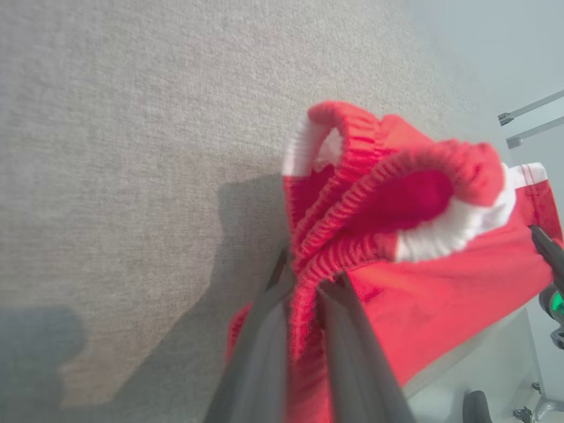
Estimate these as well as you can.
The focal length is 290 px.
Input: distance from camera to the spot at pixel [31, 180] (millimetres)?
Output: 97
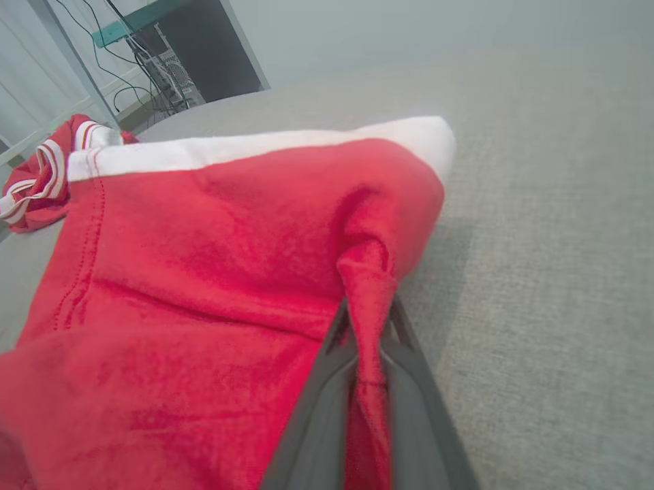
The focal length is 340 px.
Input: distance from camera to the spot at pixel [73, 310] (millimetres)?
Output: 157
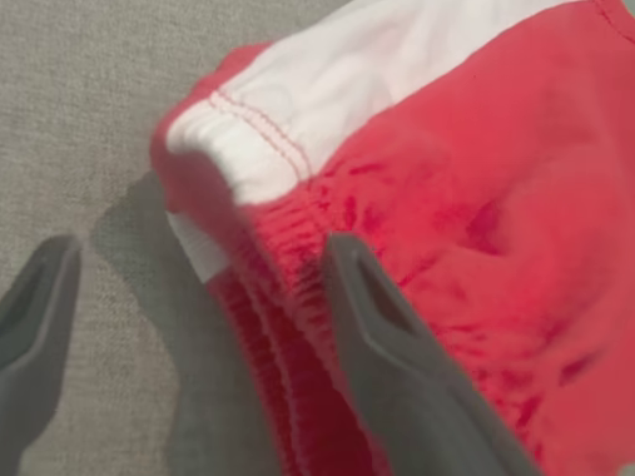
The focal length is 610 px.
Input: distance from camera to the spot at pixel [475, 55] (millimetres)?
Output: 226
